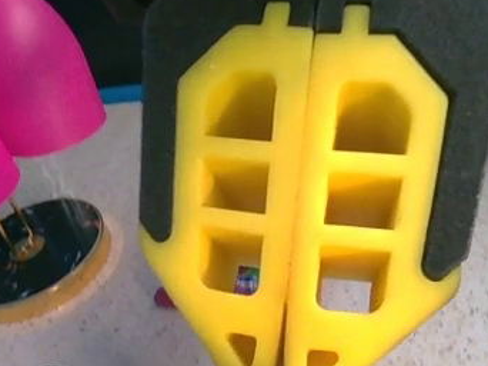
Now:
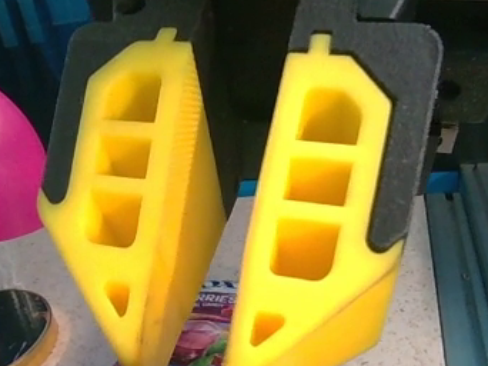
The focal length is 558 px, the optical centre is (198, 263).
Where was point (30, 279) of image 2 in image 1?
[79, 186]
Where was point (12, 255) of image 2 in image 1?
[57, 161]
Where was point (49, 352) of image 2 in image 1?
[104, 261]
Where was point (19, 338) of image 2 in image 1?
[73, 248]
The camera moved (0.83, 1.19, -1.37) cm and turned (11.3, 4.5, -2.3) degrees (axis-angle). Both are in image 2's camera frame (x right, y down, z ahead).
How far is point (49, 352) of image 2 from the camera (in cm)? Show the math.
Same point in image 1: (104, 261)
Lens distortion: small
Corrected for the turn = (104, 261) rotated by (-11.3, -4.5, 2.3) degrees = (54, 368)
Disparity in y = 368 - 352 = 16 px
Pixels from centre = 368 - 263 = 105 px
Depth = (focal length * move down - pixels from centre * move ahead) / disparity = (558 * 1.19 - 105 * (-1.37)) / 16 = (664.02 - (-143.85)) / 16 = 807.87 / 16 = 50.5 cm
